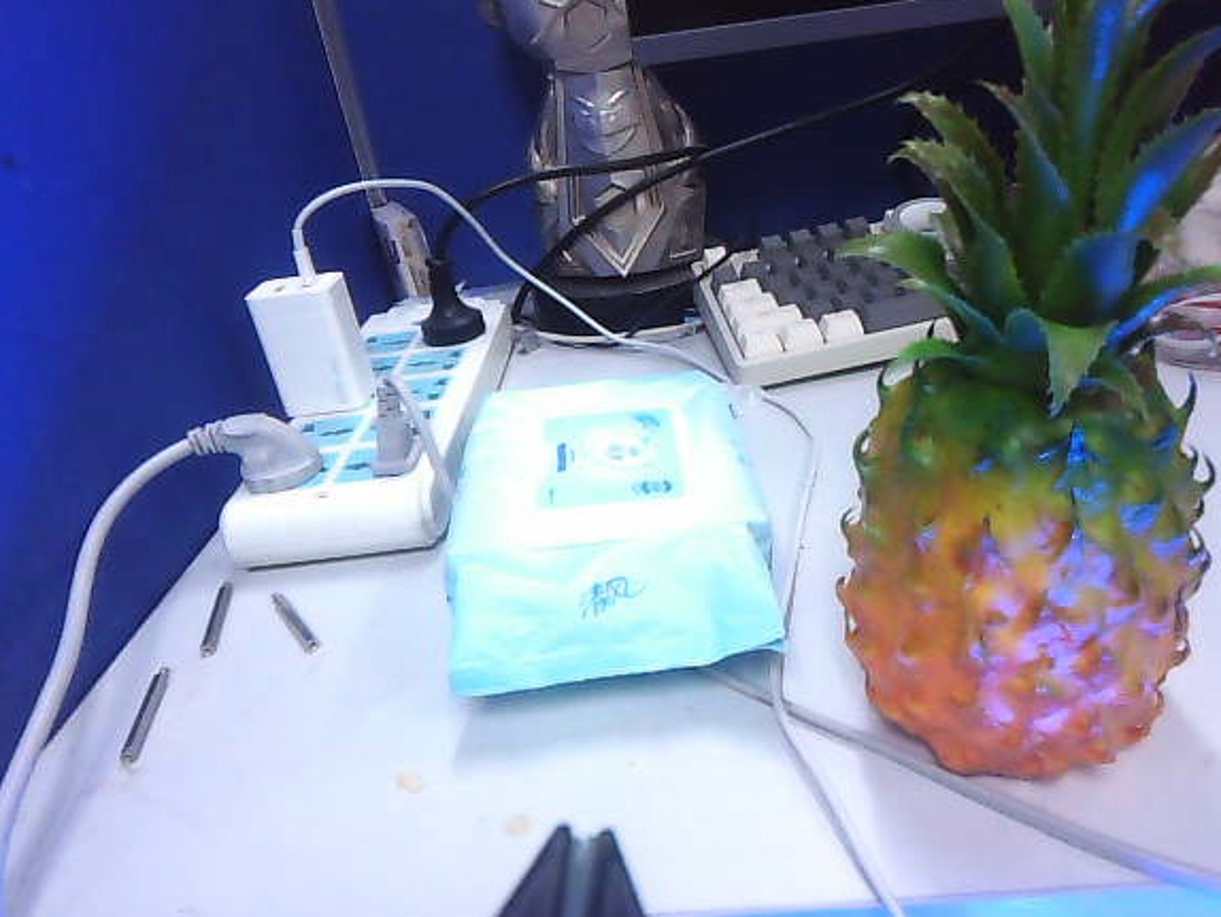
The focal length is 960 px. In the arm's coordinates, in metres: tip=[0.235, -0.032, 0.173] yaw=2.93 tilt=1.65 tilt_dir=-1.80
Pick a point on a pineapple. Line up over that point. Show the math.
Pineapple: pixel (1026, 560)
Where the gripper would land: below the picture
Offset right in the picture ≈ 0.085 m
Offset up in the picture ≈ 0.135 m
Picture right, in the arm's axes = (cos(yaw), sin(yaw)) = (cos(2.93), sin(2.93)) = (-0.978, 0.210)
Picture up, in the arm's axes = (-sin(yaw), cos(yaw)) = (-0.210, -0.978)
Move = offset right × picture right + offset up × picture up = 0.085 × (-0.978, 0.210) + 0.135 × (-0.210, -0.978) = (-0.111, -0.114) m
Goal = tip + move = (0.235, -0.032) + (-0.111, -0.114) = (0.124, -0.146) m
Distance to move = √((-0.111)² + (-0.114)²) = 0.159 m
Lined up before moving (within 0.02 m)? 0.159 ≥ 0.02, so no
